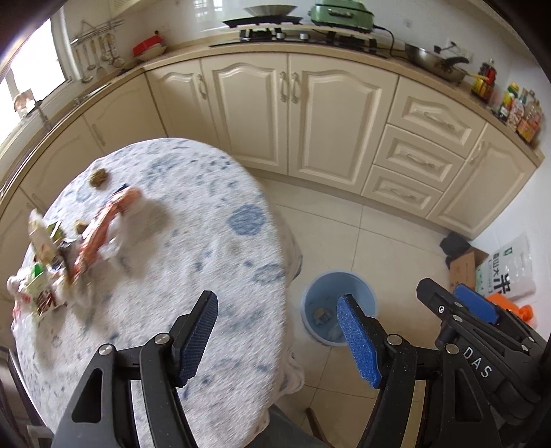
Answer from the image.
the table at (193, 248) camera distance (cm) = 20.8
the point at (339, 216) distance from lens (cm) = 107.1
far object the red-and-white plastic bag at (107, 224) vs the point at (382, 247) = point at (382, 247)
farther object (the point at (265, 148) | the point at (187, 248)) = point at (265, 148)
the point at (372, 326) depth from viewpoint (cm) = 8.2
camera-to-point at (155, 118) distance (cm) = 95.7
